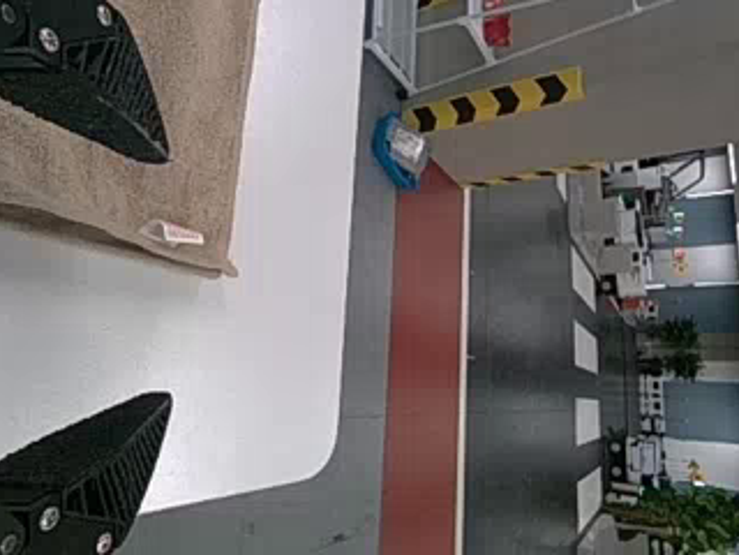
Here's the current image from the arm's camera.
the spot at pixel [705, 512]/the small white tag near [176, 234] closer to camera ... the small white tag near [176, 234]
